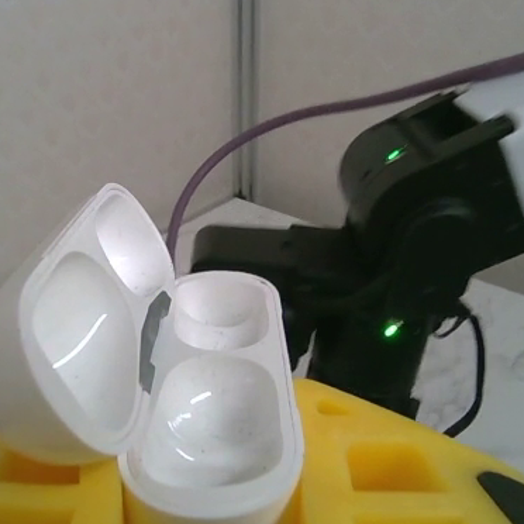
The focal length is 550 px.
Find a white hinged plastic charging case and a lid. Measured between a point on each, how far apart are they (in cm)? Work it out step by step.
White hinged plastic charging case: pixel (102, 357), depth ≈ 7.1 cm
Lid: pixel (58, 359), depth ≈ 6.2 cm
Gap in the image plane ≈ 0.4 cm
Depth gap = 7.1 - 6.2 = 0.9 cm
Straight-line distance = √(gap in the image plane² + depth gap²) = √(0.4² + 0.9²) = 1.0 cm
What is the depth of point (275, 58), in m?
0.90
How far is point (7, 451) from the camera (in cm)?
6.6
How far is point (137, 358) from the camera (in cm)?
7.8
